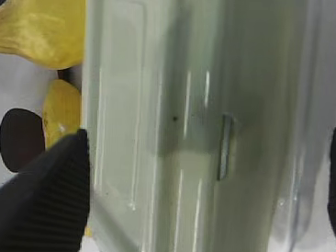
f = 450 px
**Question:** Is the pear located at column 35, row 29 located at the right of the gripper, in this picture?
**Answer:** no

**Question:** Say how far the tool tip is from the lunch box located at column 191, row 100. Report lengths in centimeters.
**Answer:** 1.6 centimeters from the fingertips.

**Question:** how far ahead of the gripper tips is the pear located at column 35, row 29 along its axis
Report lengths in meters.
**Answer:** 0.208 meters forward.

